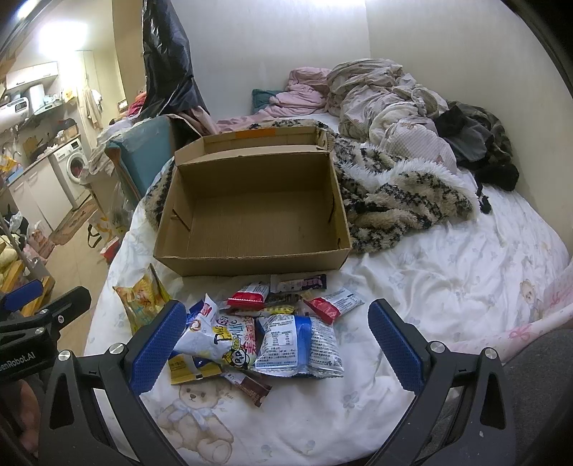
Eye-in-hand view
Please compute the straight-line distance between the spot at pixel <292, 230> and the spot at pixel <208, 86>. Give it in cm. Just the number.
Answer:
165.6
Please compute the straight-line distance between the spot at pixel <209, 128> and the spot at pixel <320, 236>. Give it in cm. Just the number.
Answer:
87.8
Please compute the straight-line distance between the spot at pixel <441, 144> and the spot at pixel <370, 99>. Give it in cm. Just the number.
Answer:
45.4
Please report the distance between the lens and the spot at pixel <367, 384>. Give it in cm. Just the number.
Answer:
20.5
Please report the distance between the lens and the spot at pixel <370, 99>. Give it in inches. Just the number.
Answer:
30.8
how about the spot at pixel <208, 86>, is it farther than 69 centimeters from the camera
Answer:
yep
